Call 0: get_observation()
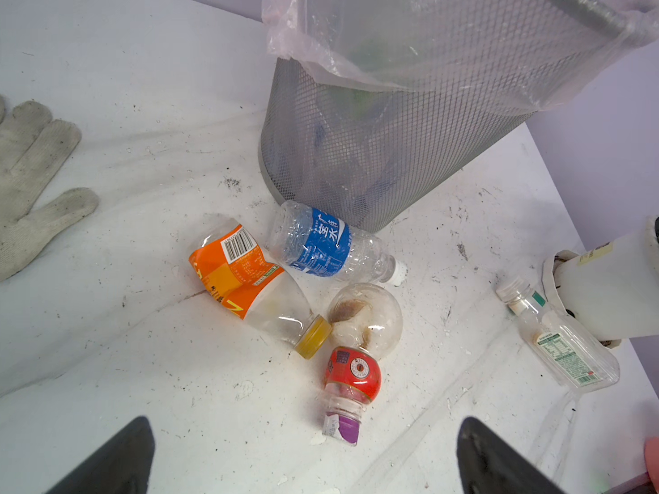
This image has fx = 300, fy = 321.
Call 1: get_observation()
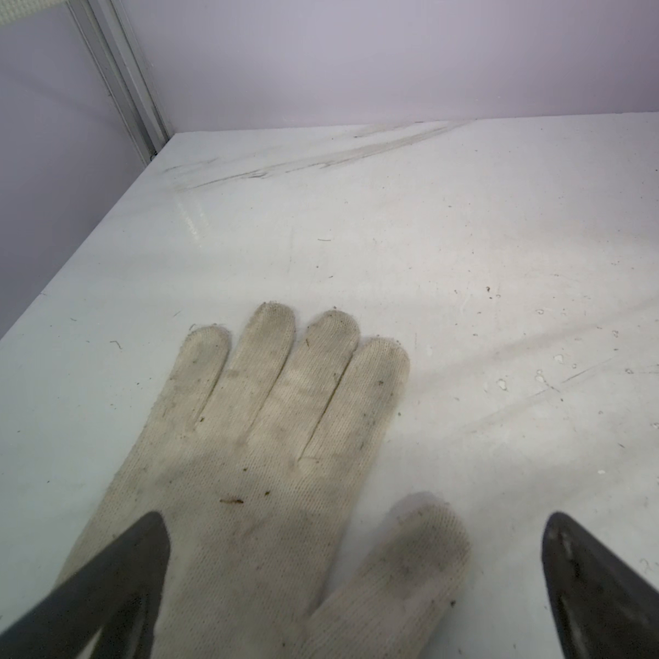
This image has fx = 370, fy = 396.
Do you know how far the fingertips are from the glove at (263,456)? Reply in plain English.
I'd put it at 80 mm.

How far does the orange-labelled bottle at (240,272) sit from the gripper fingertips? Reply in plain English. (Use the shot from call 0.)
It measures 222 mm.

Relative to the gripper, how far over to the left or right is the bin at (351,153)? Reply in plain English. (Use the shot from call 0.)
Around 41 mm to the right.

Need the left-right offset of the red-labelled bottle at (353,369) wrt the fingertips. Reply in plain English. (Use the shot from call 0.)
44 mm to the right or so.

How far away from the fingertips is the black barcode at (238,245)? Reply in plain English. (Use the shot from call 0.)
Around 223 mm, I'd say.

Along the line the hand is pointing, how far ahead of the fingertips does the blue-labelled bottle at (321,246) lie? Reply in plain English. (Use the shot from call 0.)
Estimated 218 mm.

